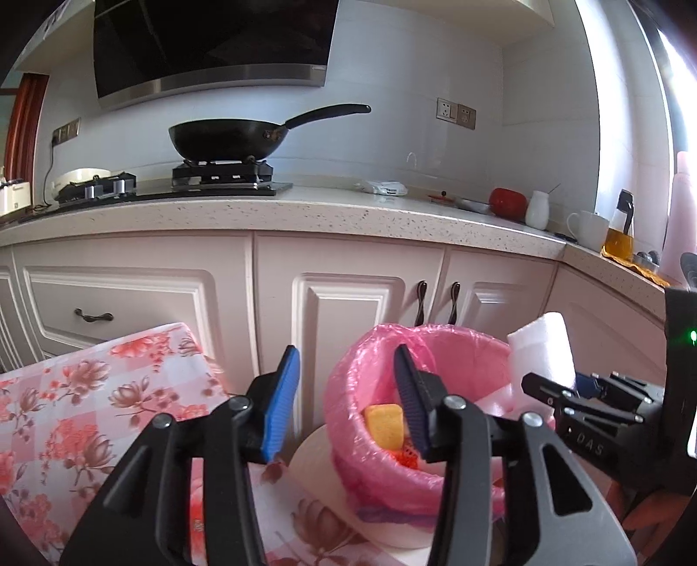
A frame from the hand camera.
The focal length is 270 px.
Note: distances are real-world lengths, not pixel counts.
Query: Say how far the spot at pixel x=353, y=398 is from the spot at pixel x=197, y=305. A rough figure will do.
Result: 0.31 meters
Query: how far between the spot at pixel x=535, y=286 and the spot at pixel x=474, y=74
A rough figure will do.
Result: 0.91 meters
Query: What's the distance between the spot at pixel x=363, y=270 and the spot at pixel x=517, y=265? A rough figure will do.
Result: 0.29 meters
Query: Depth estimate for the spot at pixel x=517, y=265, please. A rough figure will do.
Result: 0.42 meters
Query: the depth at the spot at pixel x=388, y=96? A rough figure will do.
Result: 0.76 meters
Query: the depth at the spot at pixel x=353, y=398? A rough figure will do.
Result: 0.21 meters
